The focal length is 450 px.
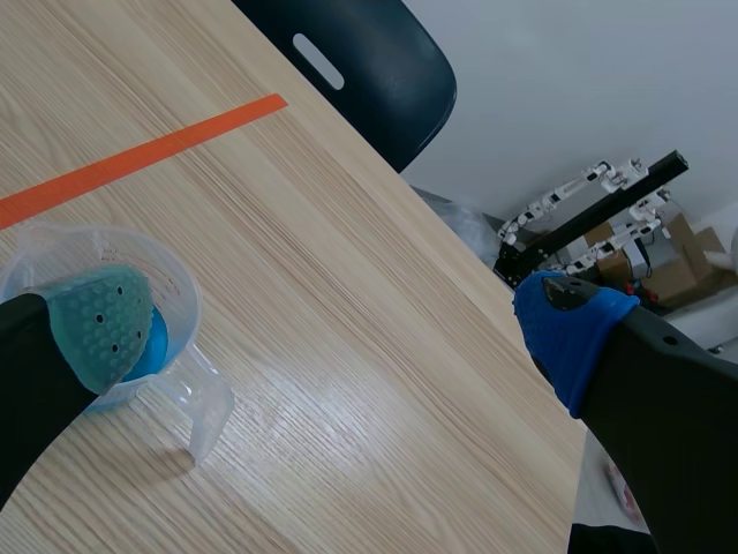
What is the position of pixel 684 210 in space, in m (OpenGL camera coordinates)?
(1.325, 0.275, -1.918)

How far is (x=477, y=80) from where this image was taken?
127.2 centimetres

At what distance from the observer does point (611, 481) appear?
1.62 m

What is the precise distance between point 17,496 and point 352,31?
0.65m

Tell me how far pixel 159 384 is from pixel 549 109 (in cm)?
143.7

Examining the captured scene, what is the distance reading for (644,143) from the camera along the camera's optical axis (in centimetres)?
154.1

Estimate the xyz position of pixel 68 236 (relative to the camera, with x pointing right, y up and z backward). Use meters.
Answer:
(-0.159, 0.020, -0.230)

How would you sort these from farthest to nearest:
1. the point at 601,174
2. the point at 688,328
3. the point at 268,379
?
the point at 688,328, the point at 601,174, the point at 268,379

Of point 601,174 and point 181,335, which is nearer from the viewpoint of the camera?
point 181,335

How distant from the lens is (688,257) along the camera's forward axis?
6.161ft

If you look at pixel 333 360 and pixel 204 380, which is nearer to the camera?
pixel 204 380

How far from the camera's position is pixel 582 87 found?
4.334 feet

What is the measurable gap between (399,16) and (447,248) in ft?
1.15

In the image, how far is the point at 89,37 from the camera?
0.40 metres

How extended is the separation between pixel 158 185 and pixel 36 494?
0.763 ft

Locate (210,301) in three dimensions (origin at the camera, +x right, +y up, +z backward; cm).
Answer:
(-12.9, -2.1, -34.9)

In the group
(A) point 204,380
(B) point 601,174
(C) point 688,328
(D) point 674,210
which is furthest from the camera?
(D) point 674,210

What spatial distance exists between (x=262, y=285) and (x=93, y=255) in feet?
0.49

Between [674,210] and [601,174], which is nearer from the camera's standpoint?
[601,174]

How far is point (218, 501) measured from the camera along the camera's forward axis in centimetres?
28.9

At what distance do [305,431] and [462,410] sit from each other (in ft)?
0.56

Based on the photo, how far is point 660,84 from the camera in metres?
1.33

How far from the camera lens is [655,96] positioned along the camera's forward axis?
1369mm
